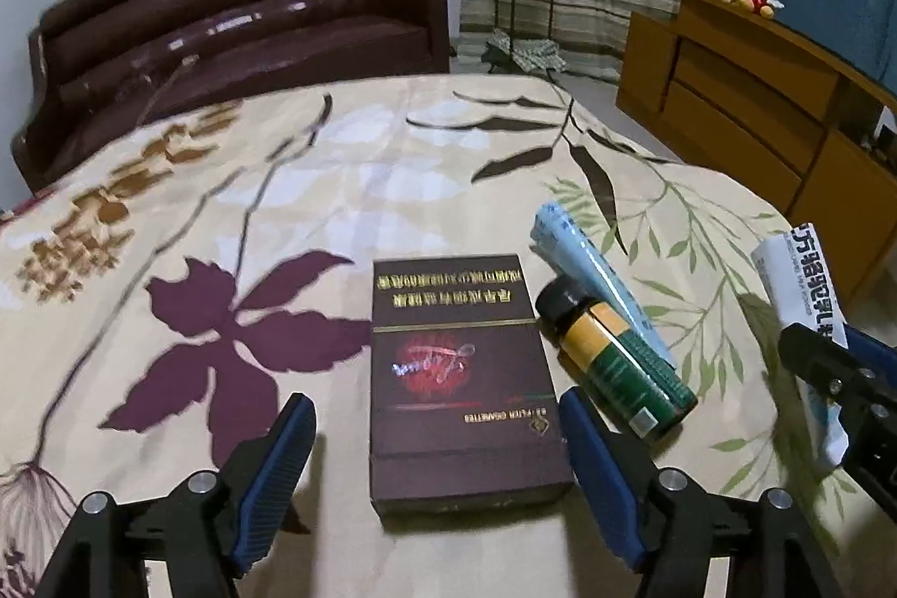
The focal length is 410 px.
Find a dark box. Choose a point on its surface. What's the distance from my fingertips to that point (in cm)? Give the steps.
Where the fingertips would meet: pixel (434, 402), depth ≈ 13.1 cm
Dark box: pixel (463, 413), depth ≈ 10.3 cm
Ahead = object depth − fingertip depth = 10.3 − 13.1 = -2.8 cm
Right of the fingertips ≈ 0.8 cm
Down from the fingertips ≈ -0.4 cm
Total distance = √(ahead² + right² + down²) = √((-2.8)² + 0.8² + (-0.4)²) = 2.9 cm
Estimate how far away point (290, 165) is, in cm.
24.0
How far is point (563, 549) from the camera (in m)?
0.103
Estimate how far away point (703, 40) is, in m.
0.977
